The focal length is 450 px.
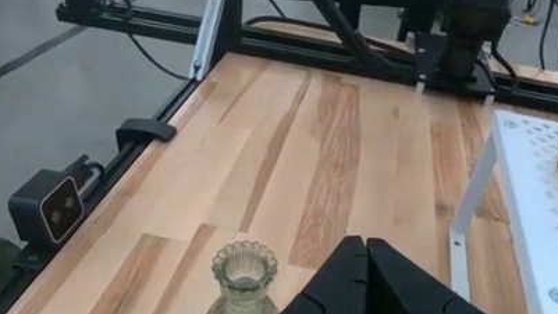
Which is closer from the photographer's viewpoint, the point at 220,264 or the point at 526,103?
the point at 220,264

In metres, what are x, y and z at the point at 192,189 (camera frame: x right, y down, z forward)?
(-0.086, 0.034, 0.468)

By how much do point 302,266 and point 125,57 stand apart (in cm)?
248.7

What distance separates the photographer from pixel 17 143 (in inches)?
79.37

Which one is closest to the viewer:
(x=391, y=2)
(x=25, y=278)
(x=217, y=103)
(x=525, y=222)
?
(x=525, y=222)

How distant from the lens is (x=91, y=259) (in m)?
0.388

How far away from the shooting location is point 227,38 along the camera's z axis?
28.84 inches

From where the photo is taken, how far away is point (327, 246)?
1.363 feet

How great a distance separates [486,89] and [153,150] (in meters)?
0.491

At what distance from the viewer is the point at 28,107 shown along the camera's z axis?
7.312 feet

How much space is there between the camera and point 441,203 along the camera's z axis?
47.8 cm

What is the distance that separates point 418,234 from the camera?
1.434ft

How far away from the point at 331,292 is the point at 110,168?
0.452 meters

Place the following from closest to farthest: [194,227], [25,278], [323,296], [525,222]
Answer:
[323,296] → [525,222] → [25,278] → [194,227]

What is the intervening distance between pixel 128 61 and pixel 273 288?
246.2 centimetres

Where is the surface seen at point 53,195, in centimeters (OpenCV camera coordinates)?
(-17.8, 3.1, 37.4)

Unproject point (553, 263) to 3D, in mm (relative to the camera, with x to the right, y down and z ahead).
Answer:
(146, 57, 224)

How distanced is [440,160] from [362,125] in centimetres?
11.3

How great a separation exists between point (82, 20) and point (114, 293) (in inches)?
22.74

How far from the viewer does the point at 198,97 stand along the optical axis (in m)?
0.624

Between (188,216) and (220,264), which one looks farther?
(188,216)

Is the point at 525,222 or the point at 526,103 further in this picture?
the point at 526,103

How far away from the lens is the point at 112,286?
1.199 feet
